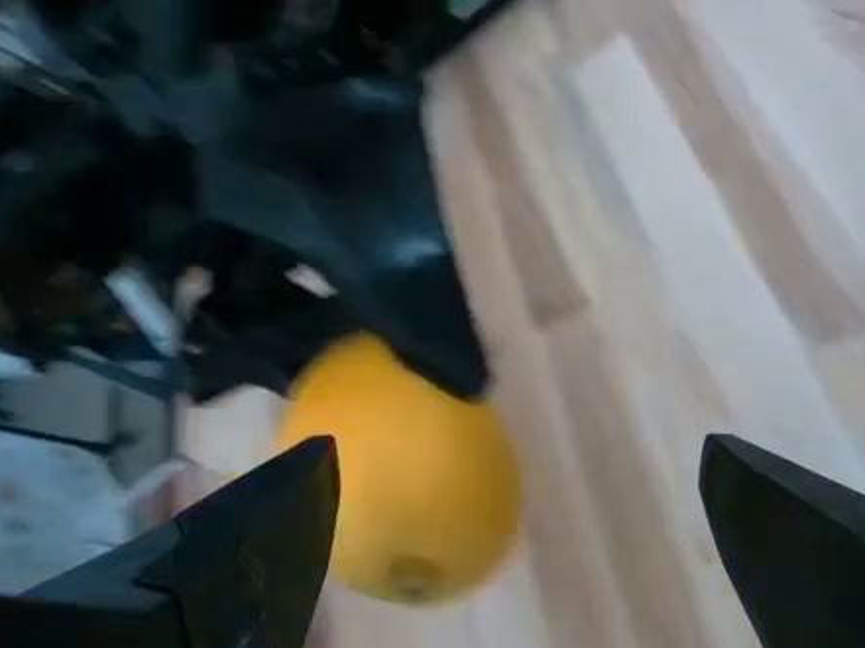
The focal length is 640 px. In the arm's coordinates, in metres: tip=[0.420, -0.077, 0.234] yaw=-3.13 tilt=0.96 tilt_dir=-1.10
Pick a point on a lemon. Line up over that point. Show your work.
Lemon: at (398, 468)
Where the gripper would land: (764, 597)
Offset right in the image: about -0.029 m
Offset up in the image: about 0.005 m
Image right, in the arm's axes = (cos(yaw), sin(yaw)) = (cos(-3.13), sin(-3.13)) = (-1.000, -0.012)
Image up, in the arm's axes = (-sin(yaw), cos(yaw)) = (0.012, -1.000)
Move = offset right * image right + offset up * image up = -0.029 * (-1.000, -0.012) + 0.005 * (0.012, -1.000) = (0.029, -0.005) m
New position = tip + move = (0.420, -0.077) + (0.029, -0.005) = (0.449, -0.082) m
Length of the move = sqrt(0.029^2 + (-0.005)^2) = 0.029 m
Lined up before the move (within 0.02 m)? 0.029 >= 0.02, so no
